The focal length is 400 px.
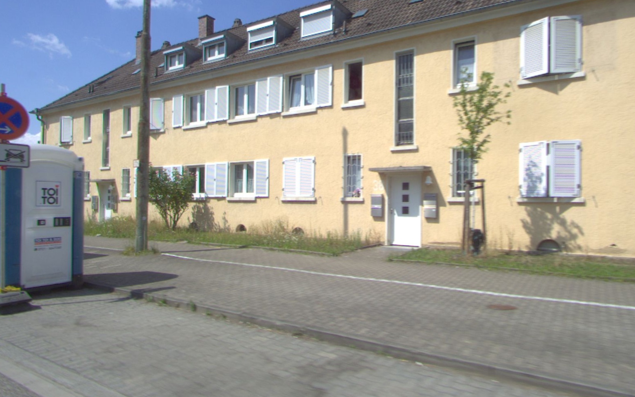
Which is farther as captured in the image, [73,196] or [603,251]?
[603,251]

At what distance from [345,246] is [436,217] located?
2687 mm

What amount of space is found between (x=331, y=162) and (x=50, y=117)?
770 inches

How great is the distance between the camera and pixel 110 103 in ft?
67.9

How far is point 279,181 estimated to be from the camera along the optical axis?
14472 millimetres

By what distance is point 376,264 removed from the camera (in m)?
8.55

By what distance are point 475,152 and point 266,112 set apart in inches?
326

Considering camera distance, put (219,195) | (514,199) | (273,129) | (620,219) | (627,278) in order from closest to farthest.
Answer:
(627,278) → (620,219) → (514,199) → (273,129) → (219,195)

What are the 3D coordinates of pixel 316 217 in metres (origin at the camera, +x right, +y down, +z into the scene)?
(-0.02, 0.60, 13.53)

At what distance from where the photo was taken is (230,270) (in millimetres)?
8001

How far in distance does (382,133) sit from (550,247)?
5.51 metres

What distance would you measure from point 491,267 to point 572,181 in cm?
347

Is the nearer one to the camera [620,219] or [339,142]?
[620,219]

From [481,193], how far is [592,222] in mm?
2646

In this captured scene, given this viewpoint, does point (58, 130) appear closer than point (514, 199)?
No

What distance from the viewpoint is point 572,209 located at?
9235mm

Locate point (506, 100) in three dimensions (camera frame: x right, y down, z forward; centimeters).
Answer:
(495, -246, 1015)

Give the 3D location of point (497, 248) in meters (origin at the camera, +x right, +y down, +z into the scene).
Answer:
(4.71, 1.26, 10.13)

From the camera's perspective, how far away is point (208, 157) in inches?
653

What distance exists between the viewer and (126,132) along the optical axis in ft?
65.9

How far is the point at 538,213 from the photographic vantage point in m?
9.67

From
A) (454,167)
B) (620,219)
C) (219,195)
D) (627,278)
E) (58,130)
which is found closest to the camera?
(627,278)

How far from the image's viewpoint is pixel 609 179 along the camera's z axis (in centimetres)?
880
